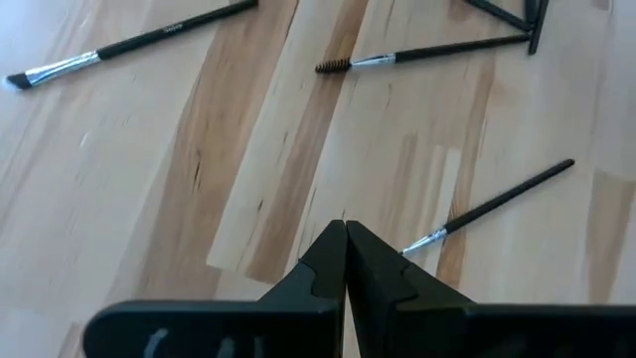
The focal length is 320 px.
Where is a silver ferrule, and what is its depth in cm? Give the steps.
Location: (47, 73)
Opposite edges: (28, 79), (97, 56)
Apparent span = sqrt((97 - 28)^2 + (79 - 56)^2) = 73 px
Physical span ≈ 4.0 cm
Depth = focal length * physical span / apparent span = 320 * 4.0 / 73 = 17.5 cm
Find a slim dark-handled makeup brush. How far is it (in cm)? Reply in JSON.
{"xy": [462, 220], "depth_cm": 19.9}
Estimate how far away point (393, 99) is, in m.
0.210
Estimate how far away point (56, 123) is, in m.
0.185
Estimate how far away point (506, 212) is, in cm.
20.4
